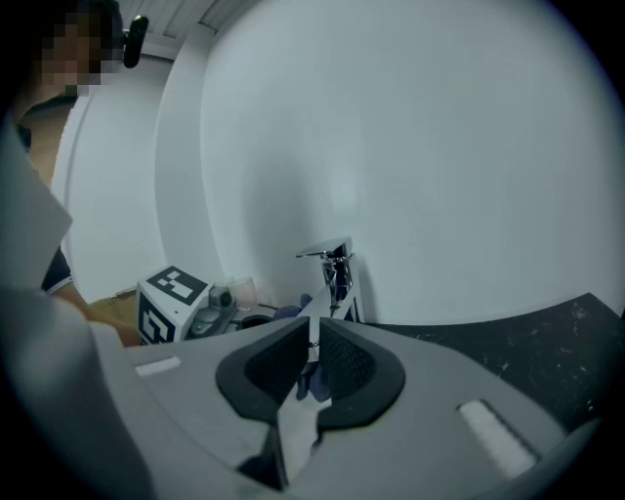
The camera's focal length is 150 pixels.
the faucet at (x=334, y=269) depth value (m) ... 0.187
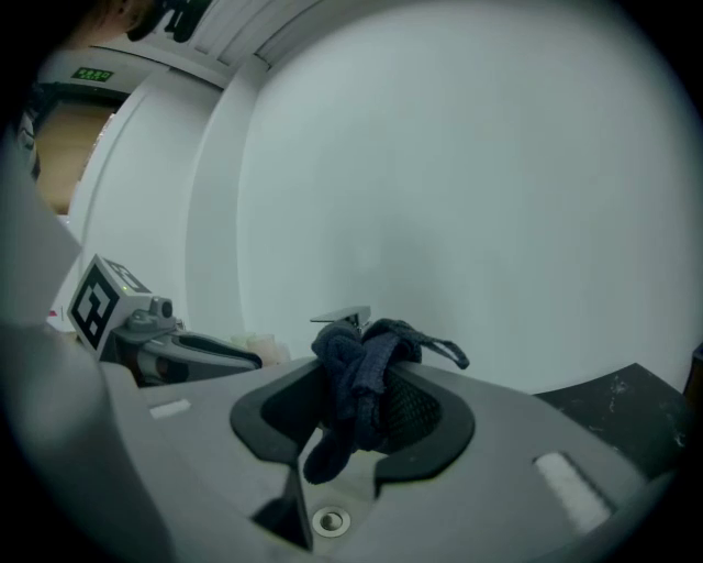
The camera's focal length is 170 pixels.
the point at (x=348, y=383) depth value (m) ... 0.088
